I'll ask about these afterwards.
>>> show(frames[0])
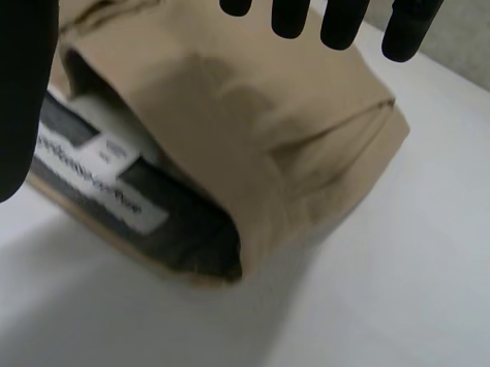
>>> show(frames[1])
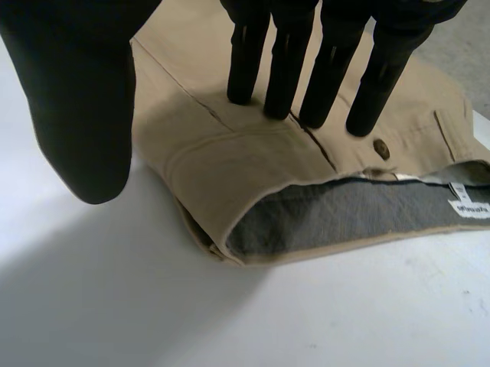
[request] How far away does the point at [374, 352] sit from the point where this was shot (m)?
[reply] 0.135 m
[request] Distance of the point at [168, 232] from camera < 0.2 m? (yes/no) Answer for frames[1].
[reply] Yes
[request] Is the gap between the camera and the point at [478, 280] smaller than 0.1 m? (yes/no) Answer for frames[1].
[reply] No
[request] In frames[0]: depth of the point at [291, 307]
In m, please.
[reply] 0.164 m
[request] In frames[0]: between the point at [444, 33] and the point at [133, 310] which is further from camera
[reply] The point at [444, 33]
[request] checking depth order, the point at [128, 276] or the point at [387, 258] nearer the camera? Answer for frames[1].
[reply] The point at [128, 276]
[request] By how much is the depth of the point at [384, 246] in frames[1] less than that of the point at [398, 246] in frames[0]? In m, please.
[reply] 0.038 m
